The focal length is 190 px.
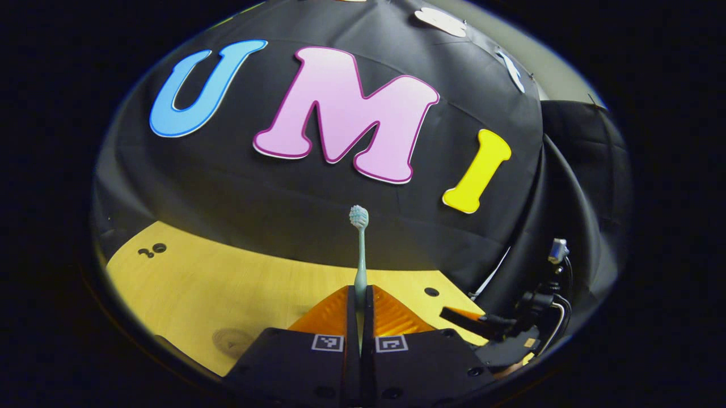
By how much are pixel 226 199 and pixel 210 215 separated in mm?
84

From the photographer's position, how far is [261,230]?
0.422 metres

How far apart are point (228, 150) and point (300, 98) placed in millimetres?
200

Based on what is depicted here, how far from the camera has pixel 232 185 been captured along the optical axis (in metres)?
0.343

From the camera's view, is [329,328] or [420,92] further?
[420,92]

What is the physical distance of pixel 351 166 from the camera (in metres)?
0.398

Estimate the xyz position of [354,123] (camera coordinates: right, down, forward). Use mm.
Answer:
(-15, -207, 348)

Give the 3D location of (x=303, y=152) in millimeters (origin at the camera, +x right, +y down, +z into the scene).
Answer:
(-123, -135, 351)

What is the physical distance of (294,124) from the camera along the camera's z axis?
0.319m

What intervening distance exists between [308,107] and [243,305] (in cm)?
48.6

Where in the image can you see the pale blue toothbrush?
(361, 276)

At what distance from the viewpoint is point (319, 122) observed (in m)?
0.330

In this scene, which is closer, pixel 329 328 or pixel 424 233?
pixel 329 328

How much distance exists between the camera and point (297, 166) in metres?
0.366

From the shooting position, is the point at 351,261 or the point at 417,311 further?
the point at 351,261

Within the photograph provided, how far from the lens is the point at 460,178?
1.529 feet

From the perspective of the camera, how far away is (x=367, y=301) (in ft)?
0.355

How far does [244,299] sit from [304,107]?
1.570ft
